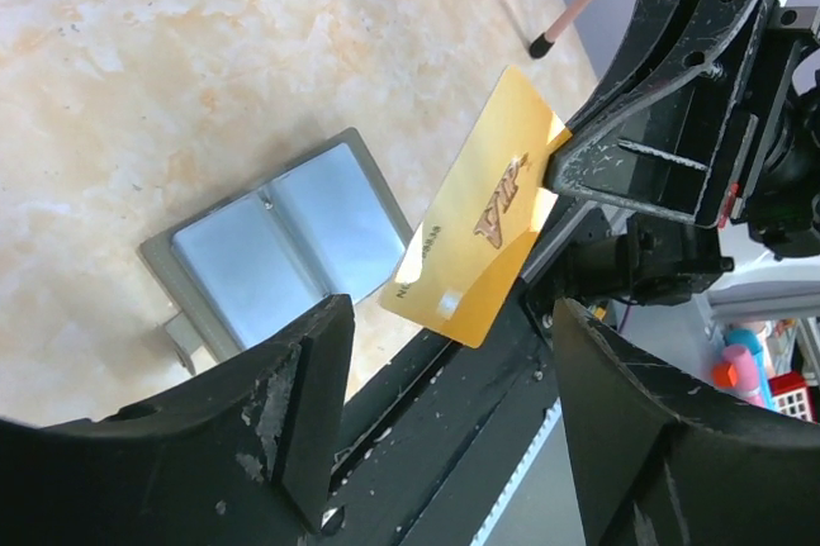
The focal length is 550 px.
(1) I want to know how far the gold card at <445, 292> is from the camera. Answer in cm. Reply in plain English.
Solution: The range from the camera to the gold card at <445, 292> is 17.8 centimeters.
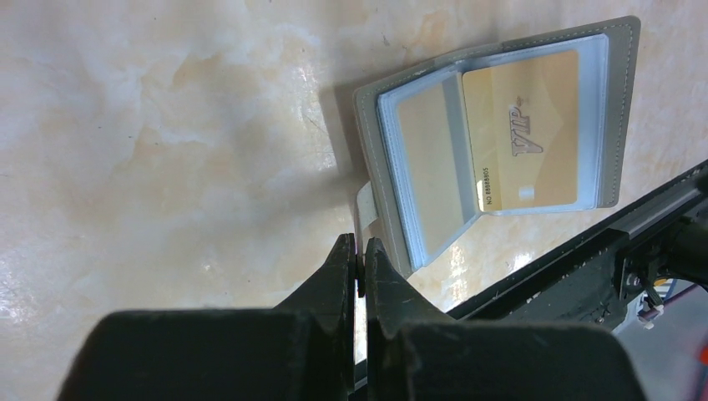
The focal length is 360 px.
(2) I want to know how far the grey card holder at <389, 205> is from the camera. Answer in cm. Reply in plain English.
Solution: The range from the camera to the grey card holder at <389, 205> is 16.9 centimeters.
